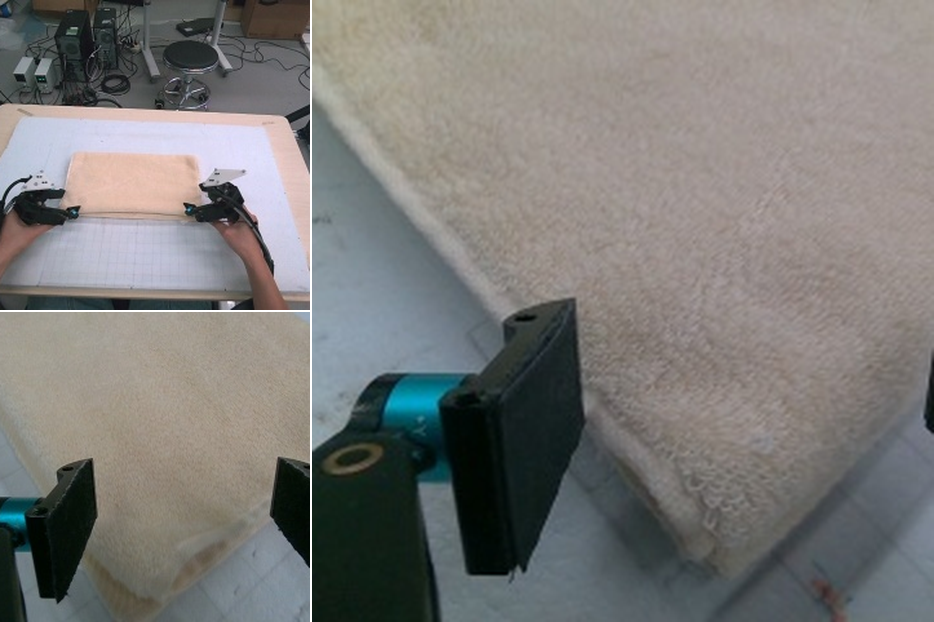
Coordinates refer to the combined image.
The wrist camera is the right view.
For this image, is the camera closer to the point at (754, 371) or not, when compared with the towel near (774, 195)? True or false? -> True
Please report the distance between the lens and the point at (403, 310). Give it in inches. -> 5.6 inches
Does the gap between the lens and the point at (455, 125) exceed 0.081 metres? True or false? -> True
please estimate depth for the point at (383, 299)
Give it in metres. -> 0.144 metres
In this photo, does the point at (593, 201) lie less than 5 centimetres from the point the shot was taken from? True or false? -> False
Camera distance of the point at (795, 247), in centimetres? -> 10.2 centimetres
